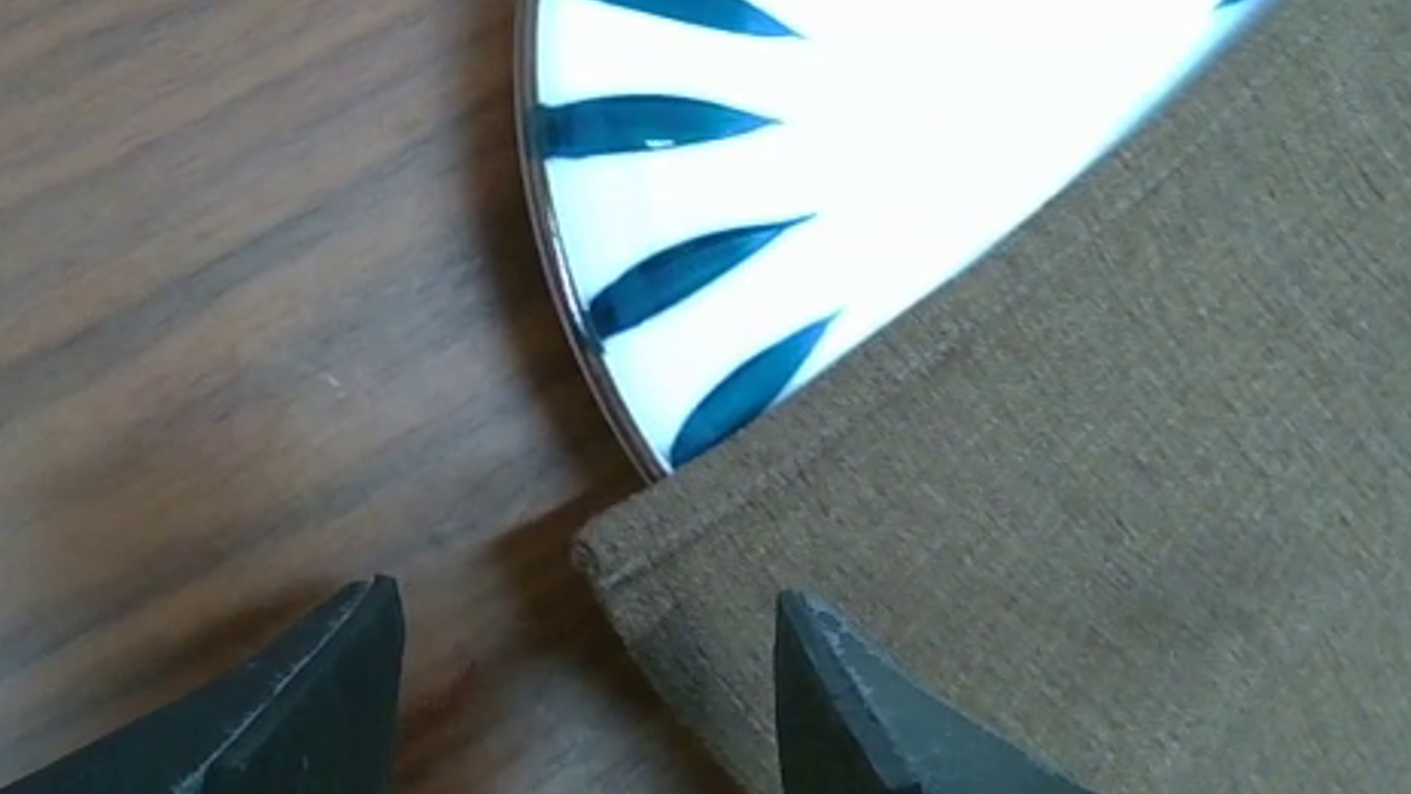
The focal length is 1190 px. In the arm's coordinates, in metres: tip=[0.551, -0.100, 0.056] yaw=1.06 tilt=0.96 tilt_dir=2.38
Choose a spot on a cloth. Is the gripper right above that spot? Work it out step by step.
Cloth: at (1214, 491)
Going straight down, the gripper lands at: (515, 594)
Error right in the image ≈ 0.129 m
Error up in the image ≈ 0.016 m
Image right, in the arm's axes = (cos(yaw), sin(yaw)) = (cos(1.06), sin(1.06)) = (0.489, 0.872)
Image up, in the arm's axes = (-sin(yaw), cos(yaw)) = (-0.872, 0.489)
Move = error right × image right + error up × image up = 0.129 × (0.489, 0.872) + 0.016 × (-0.872, 0.489) = (0.049, 0.120) m
New position = tip + move = (0.551, -0.100) + (0.049, 0.120) = (0.600, 0.020) m
Distance to move = √(0.049² + 0.120²) = 0.130 m
Lined up (within 0.02 m)? 0.130 ≥ 0.02, so no
